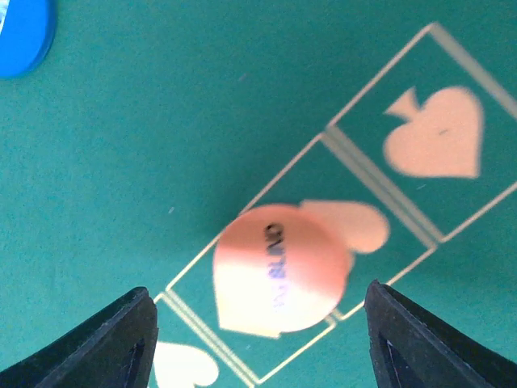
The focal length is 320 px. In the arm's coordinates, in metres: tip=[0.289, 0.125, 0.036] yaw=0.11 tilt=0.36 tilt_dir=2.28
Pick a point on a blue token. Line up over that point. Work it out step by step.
Blue token: at (27, 20)
Spot straight below the gripper: (274, 273)
Error right in the image ≈ -0.092 m
Error up in the image ≈ 0.095 m
Image right, in the arm's axes = (cos(yaw), sin(yaw)) = (cos(0.11), sin(0.11)) = (0.994, 0.110)
Image up, in the arm's axes = (-sin(yaw), cos(yaw)) = (-0.110, 0.994)
Move = error right × image right + error up × image up = -0.092 × (0.994, 0.110) + 0.095 × (-0.110, 0.994) = (-0.102, 0.084) m
New position = tip + move = (0.289, 0.125) + (-0.102, 0.084) = (0.187, 0.209) m
Length of the move = √((-0.102)² + 0.084²) = 0.132 m
Lined up before the move (within 0.02 m)? 0.132 ≥ 0.02, so no
